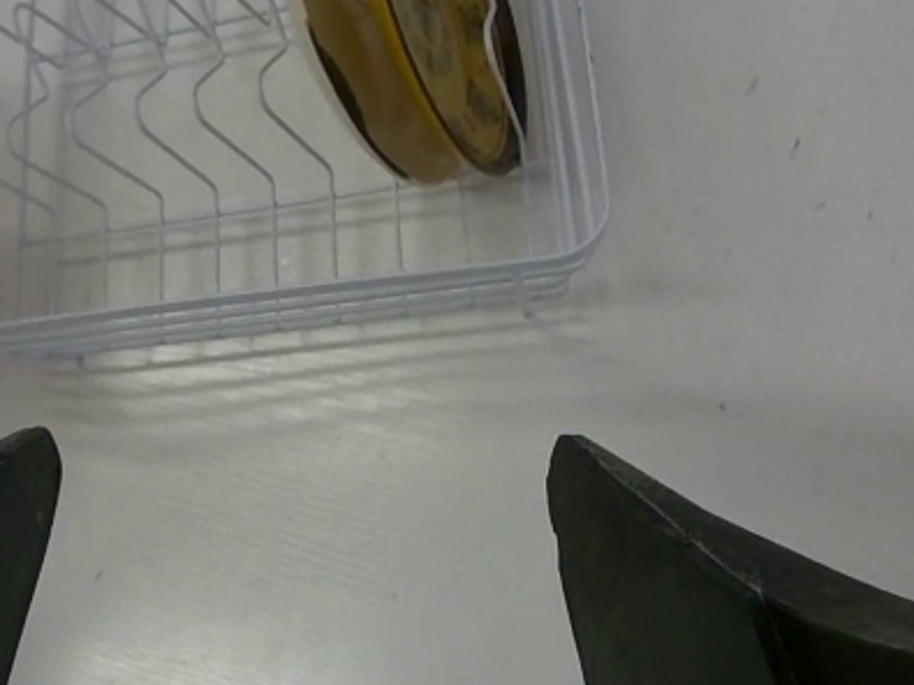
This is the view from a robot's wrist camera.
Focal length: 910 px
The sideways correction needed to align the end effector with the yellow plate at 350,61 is 1.1 cm right.
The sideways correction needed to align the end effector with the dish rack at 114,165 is 11.2 cm left.
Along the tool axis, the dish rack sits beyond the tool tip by 30.0 cm.
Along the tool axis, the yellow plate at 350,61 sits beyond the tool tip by 21.1 cm.
